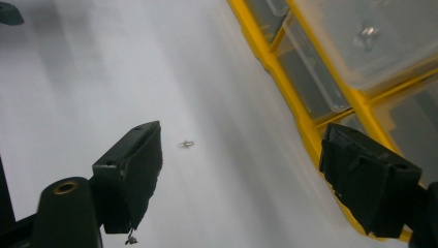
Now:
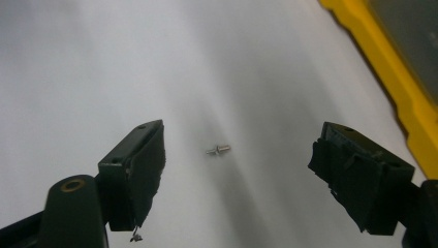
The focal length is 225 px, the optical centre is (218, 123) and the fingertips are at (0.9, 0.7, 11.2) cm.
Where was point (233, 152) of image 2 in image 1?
[196, 146]
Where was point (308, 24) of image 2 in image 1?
[245, 67]
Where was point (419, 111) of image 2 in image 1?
[303, 120]
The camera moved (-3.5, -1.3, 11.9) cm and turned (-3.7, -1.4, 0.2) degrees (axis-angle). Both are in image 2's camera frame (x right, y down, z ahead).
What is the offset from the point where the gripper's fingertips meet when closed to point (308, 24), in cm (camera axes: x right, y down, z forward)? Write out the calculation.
In image 1: (245, 67)
Lens distortion: small
With the camera's turn undone = (245, 67) rotated by (3.7, 1.4, -0.2) degrees = (251, 51)
Disparity in x = 251 − 308 = -57 px
Pixels from centre = 251 − 218 = 33 px
Depth = (focal length × move right − pixels from centre × move ahead) ÷ disparity = (225 × (-3.5) − 33 × 11.9) ÷ (-57) = (-787.5 − 392.7) ÷ (-57) = -1180.2 ÷ (-57) = 20.7 cm
Right of the camera = (x − centre x) × depth ÷ focal length = (308 − 218) × 20.7 ÷ 225 = 8.3 cm
Down from the camera = (y − centre y) × depth ÷ focal length = (24 − 123) × 20.7 ÷ 225 = -9.1 cm
Offset = (right, down, depth) − fingertips = (8.3, -9.1, 20.7) − (0.9, 0.7, 11.2) = (7.4, -9.8, 9.5) cm
If I closed now, would that point be between the fingertips? no
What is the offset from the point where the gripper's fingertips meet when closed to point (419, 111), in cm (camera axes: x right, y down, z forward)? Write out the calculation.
In image 1: (303, 120)
Lens distortion: small
With the camera's turn undone = (303, 120) rotated by (3.7, 1.4, -0.2) degrees = (310, 105)
Disparity in x = 310 − 419 = -109 px
Pixels from centre = 310 − 218 = 92 px
Depth = (focal length × move right − pixels from centre × move ahead) ÷ disparity = (225 × (-3.5) − 92 × 11.9) ÷ (-109) = (-787.5 − 1094.8) ÷ (-109) = -1882.3 ÷ (-109) = 17.3 cm
Right of the camera ≈ 15.6 cm
Down from the camera ≈ -1.0 cm
Offset = (right, down, depth) − fingertips = (15.6, -1.0, 17.3) − (0.9, 0.7, 11.2) = (14.7, -1.7, 6.1) cm
If I closed now, would that point be between the fingertips? no
